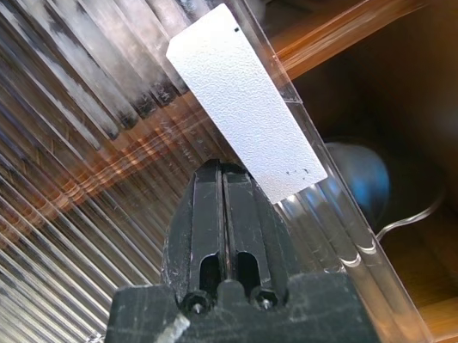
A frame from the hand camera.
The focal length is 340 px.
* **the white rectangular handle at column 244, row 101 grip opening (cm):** 1.9
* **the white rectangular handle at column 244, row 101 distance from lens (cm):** 9.3
